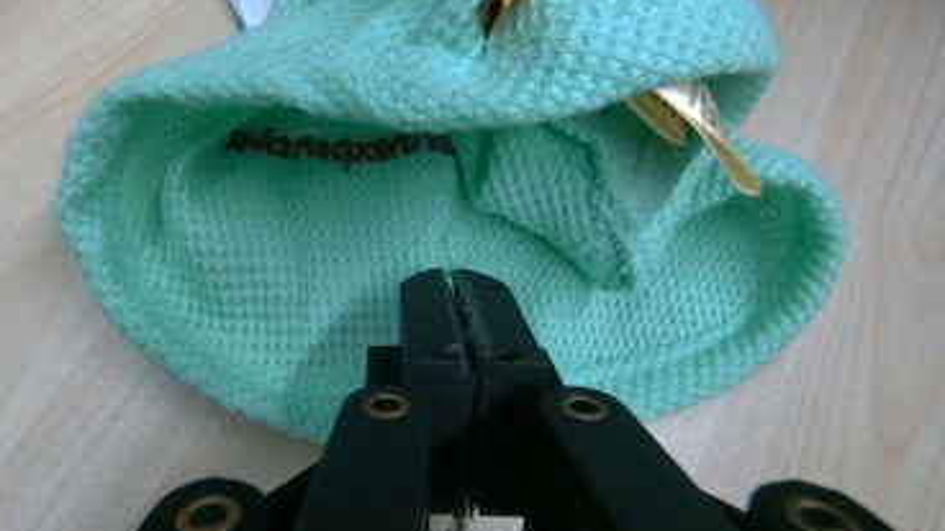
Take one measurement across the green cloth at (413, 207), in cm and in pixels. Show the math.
Actual size ≈ 14.9 cm
Endpoints: (57, 207), (838, 207)
Size in the image = 838 - 57 = 781 px
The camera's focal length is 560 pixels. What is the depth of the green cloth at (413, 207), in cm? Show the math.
Depth = focal length * actual size / size in the image = 560 * 14.9 / 781 = 10.7 cm
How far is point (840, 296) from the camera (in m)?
0.132
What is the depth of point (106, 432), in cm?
10.1
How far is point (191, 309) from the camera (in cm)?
10.9
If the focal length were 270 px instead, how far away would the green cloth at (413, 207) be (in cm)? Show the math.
Depth = focal length * actual size / size in the image = 270 * 14.9 / 781 = 5.2 cm
